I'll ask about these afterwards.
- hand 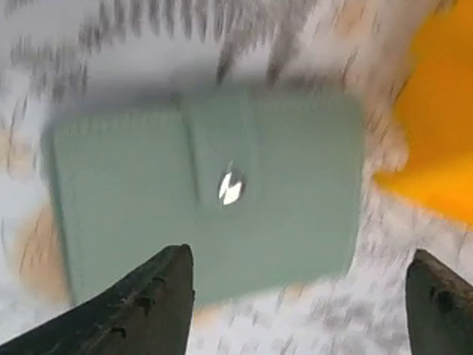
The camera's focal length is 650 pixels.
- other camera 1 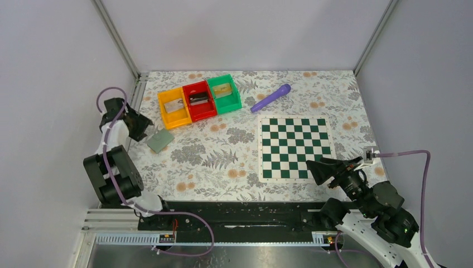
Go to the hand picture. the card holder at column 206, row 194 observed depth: 21.4 cm
